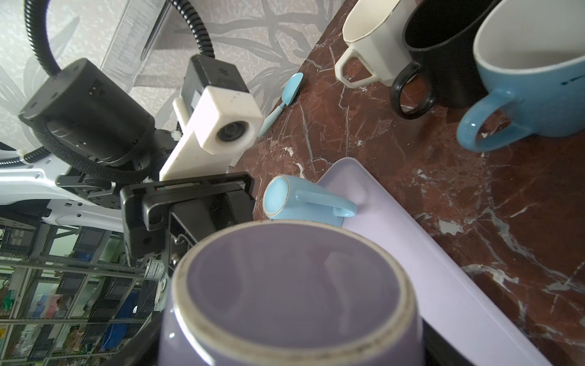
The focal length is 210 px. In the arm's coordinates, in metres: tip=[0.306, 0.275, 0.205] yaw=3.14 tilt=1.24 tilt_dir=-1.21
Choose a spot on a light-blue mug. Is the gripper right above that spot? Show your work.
Light-blue mug: at (297, 200)
Spot straight below the gripper: (282, 302)
Gap right in the picture ≈ -0.074 m (measured in the arm's xy plane; from this camera angle, the point appears right of the landing spot)
Gap up in the picture ≈ 0.125 m
Picture right, in the arm's axes = (cos(yaw), sin(yaw)) = (cos(3.14), sin(3.14)) = (-1.000, 0.002)
Picture up, in the arm's axes = (-sin(yaw), cos(yaw)) = (-0.002, -1.000)
Move = gap right × picture right + gap up × picture up = -0.074 × (-1.000, 0.002) + 0.125 × (-0.002, -1.000) = (0.074, -0.125) m
Goal = tip + move = (0.306, 0.275) + (0.074, -0.125) = (0.380, 0.150) m
Distance to move = √(0.074² + (-0.125)²) = 0.145 m
Lined up (within 0.02 m)? 0.145 ≥ 0.02, so no
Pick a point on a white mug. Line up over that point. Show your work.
White mug: at (387, 61)
Spot straight below the gripper: (282, 302)
Gap right in the picture ≈ 0.077 m
Gap up in the picture ≈ 0.271 m
Picture right, in the arm's axes = (cos(yaw), sin(yaw)) = (cos(3.14), sin(3.14)) = (-1.000, 0.002)
Picture up, in the arm's axes = (-sin(yaw), cos(yaw)) = (-0.002, -1.000)
Move = gap right × picture right + gap up × picture up = 0.077 × (-1.000, 0.002) + 0.271 × (-0.002, -1.000) = (-0.078, -0.271) m
Goal = tip + move = (0.306, 0.275) + (-0.078, -0.271) = (0.228, 0.004) m
Distance to move = √((-0.078)² + (-0.271)²) = 0.282 m
Lined up already (within 0.02 m)? 0.282 ≥ 0.02, so no
